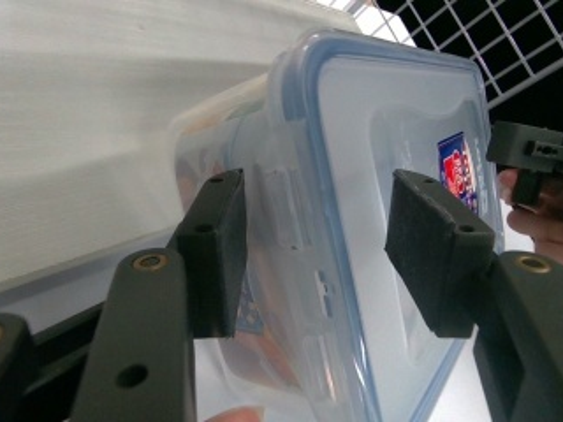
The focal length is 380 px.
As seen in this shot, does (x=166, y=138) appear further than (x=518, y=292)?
Yes

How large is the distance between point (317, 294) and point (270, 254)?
0.018 meters

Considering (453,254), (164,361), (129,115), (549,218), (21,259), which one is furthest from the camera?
(549,218)

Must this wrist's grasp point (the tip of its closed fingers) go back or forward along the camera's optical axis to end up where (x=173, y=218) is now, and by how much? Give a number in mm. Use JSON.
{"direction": "forward", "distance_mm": 44}

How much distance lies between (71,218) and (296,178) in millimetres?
78

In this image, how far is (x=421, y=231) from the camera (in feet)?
0.293

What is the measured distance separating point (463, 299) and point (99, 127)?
13.5 centimetres

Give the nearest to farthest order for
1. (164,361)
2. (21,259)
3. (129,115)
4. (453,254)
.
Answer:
(164,361), (453,254), (21,259), (129,115)

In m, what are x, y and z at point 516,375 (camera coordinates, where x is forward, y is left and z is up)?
(0.065, -0.041, -0.029)

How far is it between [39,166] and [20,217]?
1.9 centimetres

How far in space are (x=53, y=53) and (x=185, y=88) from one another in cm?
5.6

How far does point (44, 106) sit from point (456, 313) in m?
0.144

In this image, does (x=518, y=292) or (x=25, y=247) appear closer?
(x=518, y=292)

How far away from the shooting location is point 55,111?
0.445 ft

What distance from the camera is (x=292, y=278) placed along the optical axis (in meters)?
0.104

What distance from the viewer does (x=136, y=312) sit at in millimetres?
61

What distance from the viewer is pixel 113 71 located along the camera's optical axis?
0.159 m

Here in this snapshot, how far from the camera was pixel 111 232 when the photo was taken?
0.439 ft

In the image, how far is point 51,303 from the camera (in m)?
0.123

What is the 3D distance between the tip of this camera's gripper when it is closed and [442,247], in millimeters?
40

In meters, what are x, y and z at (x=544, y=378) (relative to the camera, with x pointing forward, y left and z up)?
(0.050, -0.035, -0.023)

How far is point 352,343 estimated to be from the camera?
97 millimetres

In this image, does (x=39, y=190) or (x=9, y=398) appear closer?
(x=9, y=398)

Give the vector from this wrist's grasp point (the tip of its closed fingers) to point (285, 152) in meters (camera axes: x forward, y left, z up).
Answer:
(-0.009, 0.007, 0.011)

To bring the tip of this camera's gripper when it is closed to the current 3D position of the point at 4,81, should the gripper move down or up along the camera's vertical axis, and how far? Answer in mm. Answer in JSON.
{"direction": "up", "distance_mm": 38}

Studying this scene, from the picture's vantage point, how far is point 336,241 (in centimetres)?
9.6

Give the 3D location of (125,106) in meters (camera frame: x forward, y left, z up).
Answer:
(0.157, 0.063, 0.042)
